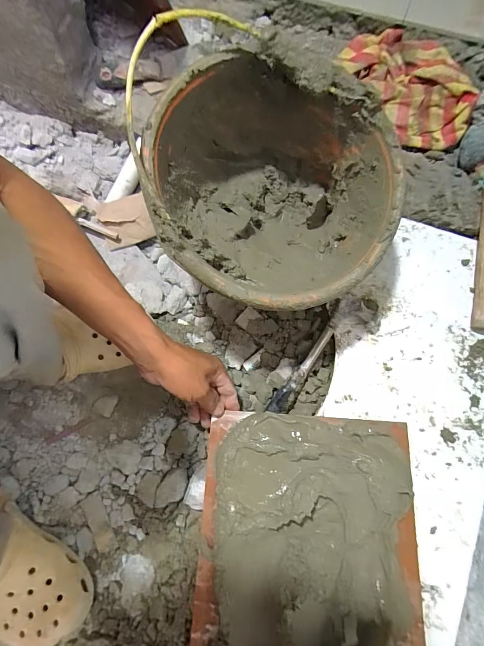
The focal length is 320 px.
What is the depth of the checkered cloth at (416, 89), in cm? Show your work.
Edge pixels: (361, 33), (451, 147)
Physical size ≈ 23.2 cm
Apparent size = √((451 − 361)² + (147 − 33)²) = 145 px
Depth = focal length × physical size ÷ apparent size = 320 × 23.2 ÷ 145 = 51.2 cm
